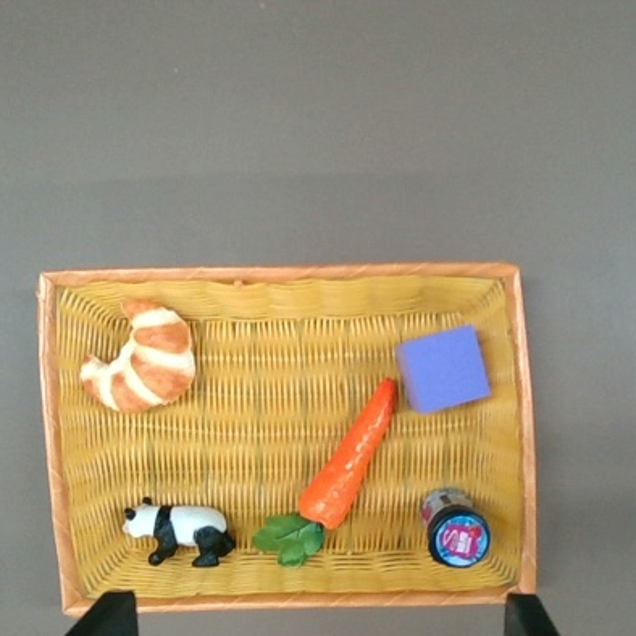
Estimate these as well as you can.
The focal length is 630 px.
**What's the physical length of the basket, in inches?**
15.6 in

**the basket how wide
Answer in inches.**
11.0 in

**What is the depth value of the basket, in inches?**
22.5 in

